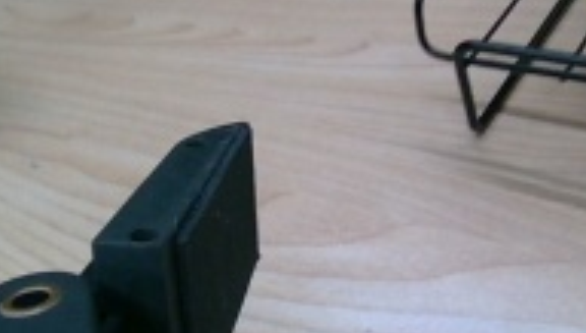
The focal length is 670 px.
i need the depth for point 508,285 19.9 centimeters
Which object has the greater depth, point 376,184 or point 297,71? point 297,71
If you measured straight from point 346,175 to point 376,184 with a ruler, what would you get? 1.5 centimeters
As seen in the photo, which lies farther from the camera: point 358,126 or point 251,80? point 251,80
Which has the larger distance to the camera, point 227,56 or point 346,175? point 227,56
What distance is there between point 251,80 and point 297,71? 2.3 centimeters
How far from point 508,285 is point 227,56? 20.5 centimeters
